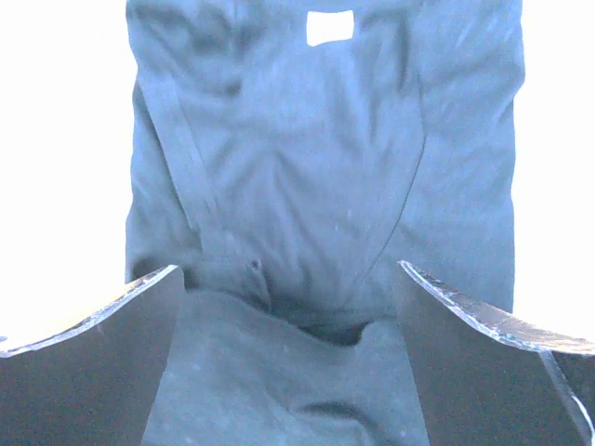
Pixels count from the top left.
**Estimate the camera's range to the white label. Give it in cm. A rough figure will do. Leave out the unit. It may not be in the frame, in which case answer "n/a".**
24

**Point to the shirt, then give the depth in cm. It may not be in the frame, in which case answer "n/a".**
<317, 158>, 23 cm

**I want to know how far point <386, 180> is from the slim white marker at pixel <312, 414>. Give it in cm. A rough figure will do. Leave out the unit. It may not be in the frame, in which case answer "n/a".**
n/a

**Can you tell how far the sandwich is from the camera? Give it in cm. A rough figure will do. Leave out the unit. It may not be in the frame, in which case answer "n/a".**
n/a

